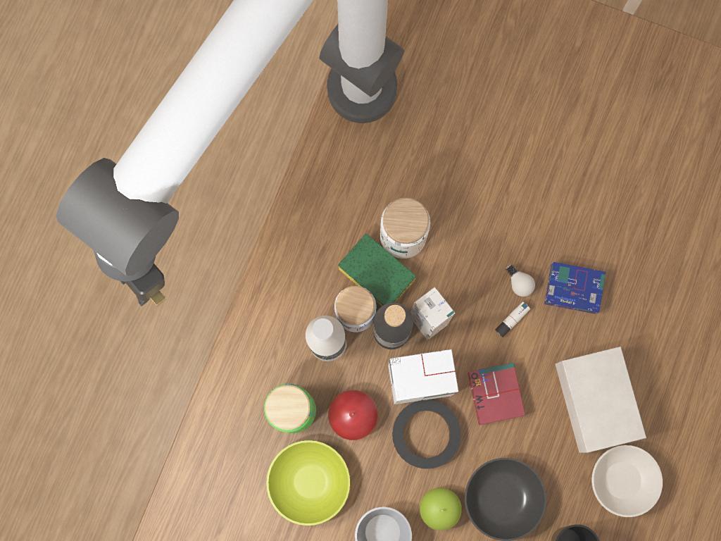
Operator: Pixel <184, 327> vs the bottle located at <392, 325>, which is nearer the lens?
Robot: Of pixel <184, 327> and the bottle located at <392, 325>, the one in front from the camera's view is the bottle located at <392, 325>.
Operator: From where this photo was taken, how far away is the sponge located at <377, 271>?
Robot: The scene depth at the sponge located at <377, 271> is 6.0 feet.
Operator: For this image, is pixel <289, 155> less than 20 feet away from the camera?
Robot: yes
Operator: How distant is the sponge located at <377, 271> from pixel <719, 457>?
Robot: From pixel <719, 457> to the sponge located at <377, 271> it is 2.1 feet.
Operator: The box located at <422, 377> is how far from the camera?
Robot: The scene depth at the box located at <422, 377> is 5.5 feet.
